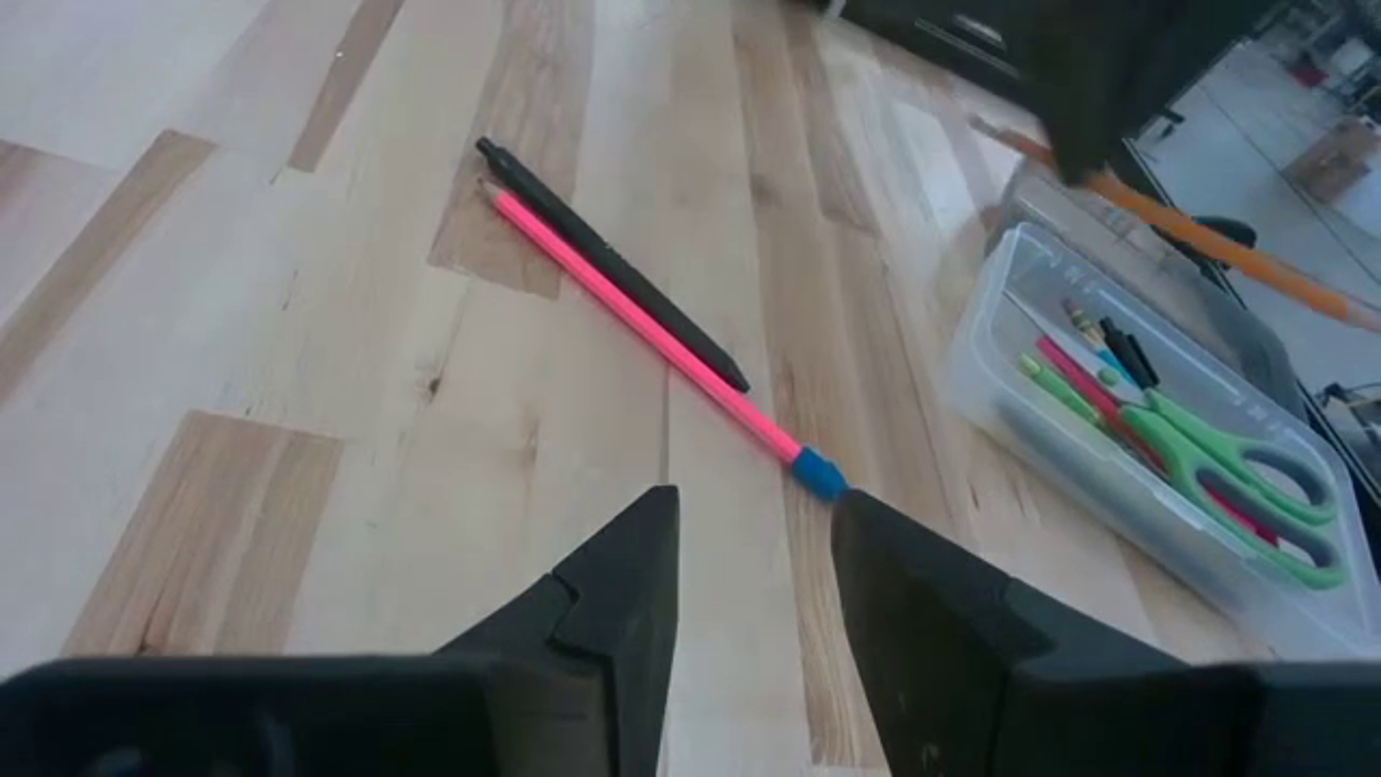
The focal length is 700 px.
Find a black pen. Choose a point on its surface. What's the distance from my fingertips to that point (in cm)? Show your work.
Where the fingertips would meet: at (761, 514), depth ≈ 10.9 cm
Black pen: at (514, 175), depth ≈ 27.3 cm
Ahead = object depth - fingertip depth = 27.3 - 10.9 = 16.4 cm
Right of the fingertips ≈ -8.0 cm
Down from the fingertips ≈ -10.4 cm
Total distance = sqrt(ahead^2 + right^2 + down^2) = sqrt(16.4^2 + (-8.0)^2 + (-10.4)^2) = 21.0 cm
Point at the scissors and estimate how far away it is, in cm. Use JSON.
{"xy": [1200, 456], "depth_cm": 31.1}
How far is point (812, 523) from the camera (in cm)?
24.5
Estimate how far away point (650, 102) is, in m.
0.362
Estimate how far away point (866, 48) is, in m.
0.546
